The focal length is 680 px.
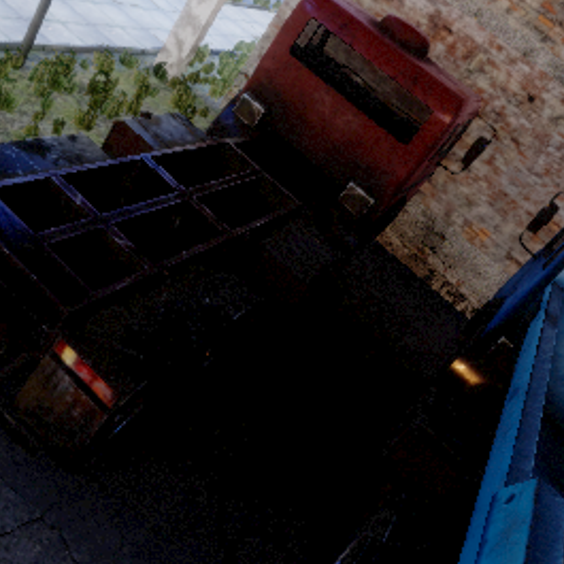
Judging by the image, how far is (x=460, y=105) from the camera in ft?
30.1

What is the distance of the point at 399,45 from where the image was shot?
9546 mm

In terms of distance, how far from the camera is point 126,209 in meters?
6.38

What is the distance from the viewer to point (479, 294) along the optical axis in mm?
13655

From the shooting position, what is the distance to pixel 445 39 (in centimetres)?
1255

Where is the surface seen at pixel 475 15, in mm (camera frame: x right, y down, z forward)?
(3442, -4847, 12238)

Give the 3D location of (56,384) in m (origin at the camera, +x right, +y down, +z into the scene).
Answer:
(-1.76, 0.77, 5.21)

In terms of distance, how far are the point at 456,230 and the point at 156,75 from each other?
6.88 metres

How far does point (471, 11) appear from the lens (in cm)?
1224

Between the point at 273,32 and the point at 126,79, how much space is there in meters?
3.22

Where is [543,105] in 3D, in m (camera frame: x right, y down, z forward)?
(4.58, -3.19, 12.24)

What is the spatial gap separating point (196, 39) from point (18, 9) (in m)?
3.56

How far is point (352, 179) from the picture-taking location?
9985mm

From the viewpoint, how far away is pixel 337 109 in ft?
32.0

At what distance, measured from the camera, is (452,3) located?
40.4 ft
